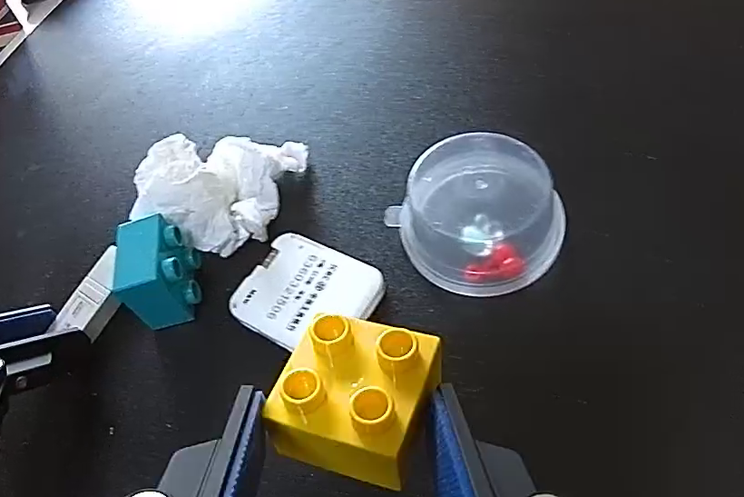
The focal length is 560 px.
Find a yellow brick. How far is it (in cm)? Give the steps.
Pixel: (357, 382)
Edges: (325, 470), (378, 323)
Apparent span = √((378 - 325)² + (470 - 323)²) = 156 px
Real span ≈ 3.5 cm
Distance = focal length × real span / apparent span = 560 × 3.5 / 156 = 12.6 cm
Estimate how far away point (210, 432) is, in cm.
18.3
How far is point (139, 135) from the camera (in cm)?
28.7
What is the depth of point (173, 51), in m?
0.330
